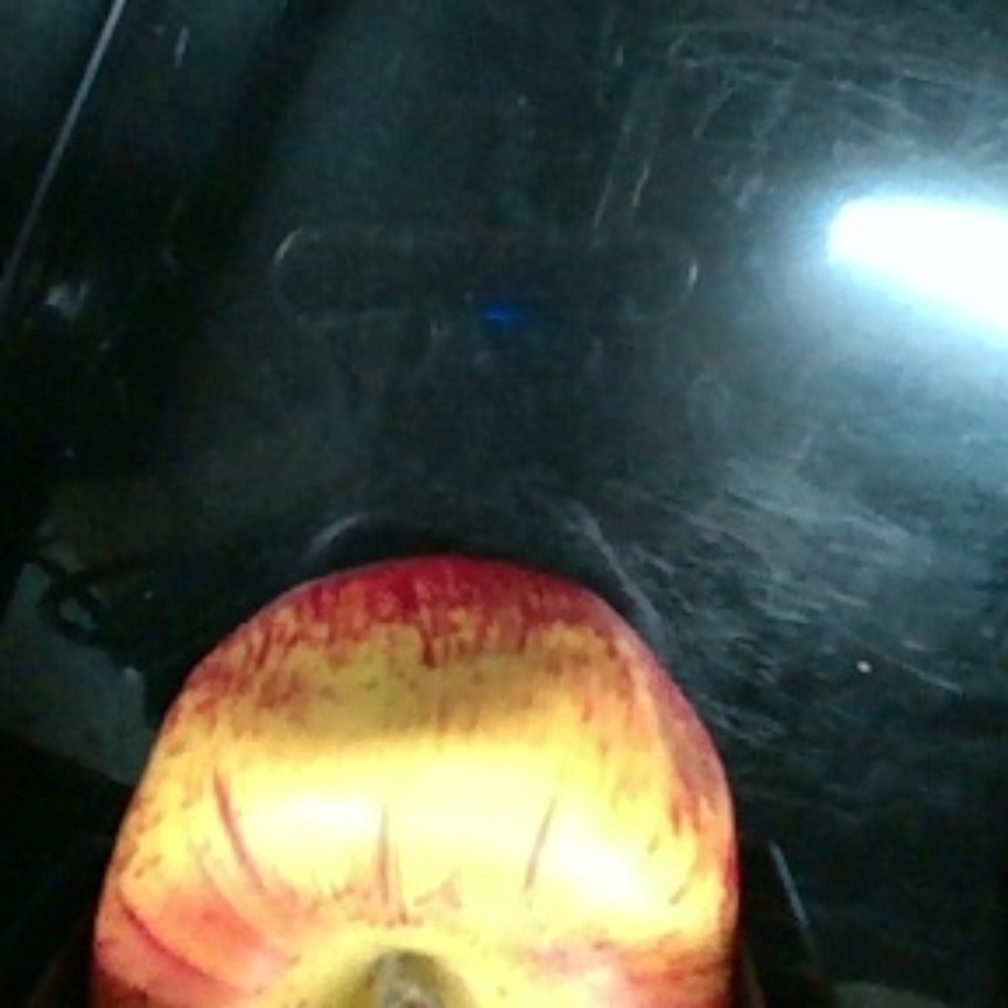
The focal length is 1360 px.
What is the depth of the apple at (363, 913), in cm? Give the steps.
True span ≈ 5.9 cm
Edge pixels: (99, 913), (733, 913)
Span in pixels = 733 - 99 = 634 px
Distance = focal length · true span / span in pixels = 1360 · 5.9 / 634 = 12.7 cm
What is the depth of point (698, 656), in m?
0.185
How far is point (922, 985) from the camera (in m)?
0.191
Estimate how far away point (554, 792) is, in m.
0.121
